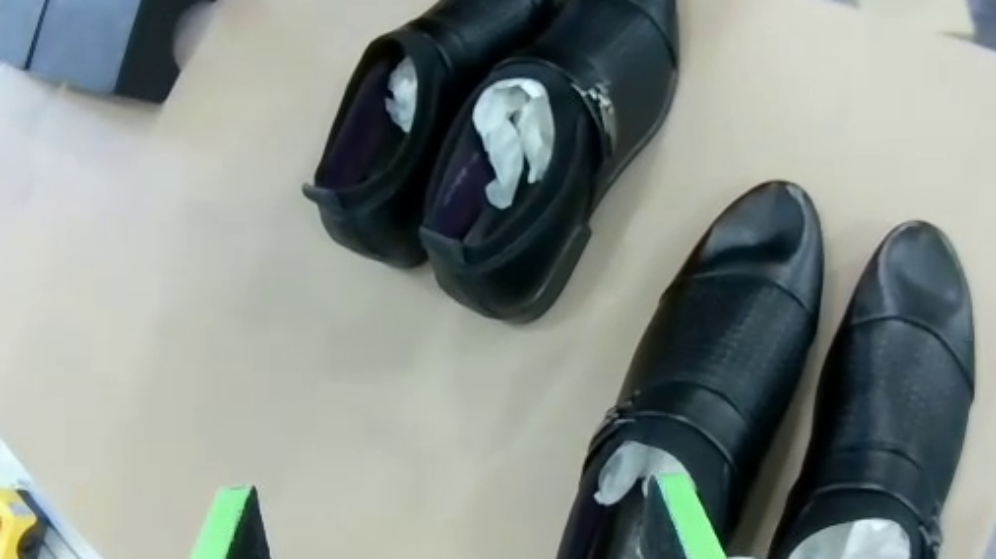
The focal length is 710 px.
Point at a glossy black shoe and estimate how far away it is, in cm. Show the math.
Pixel: (603, 62)
Endpoints: (485, 80), (625, 164)
Span in pixels = √((625 − 485)² + (164 − 80)²) = 163 px
Physical span ≈ 9.0 cm
Distance from the camera = focal length × physical span ÷ span in pixels = 710 × 9.0 ÷ 163 = 39.2 cm
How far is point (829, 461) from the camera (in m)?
0.268
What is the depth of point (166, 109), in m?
0.644
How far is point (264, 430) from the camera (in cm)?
49.0
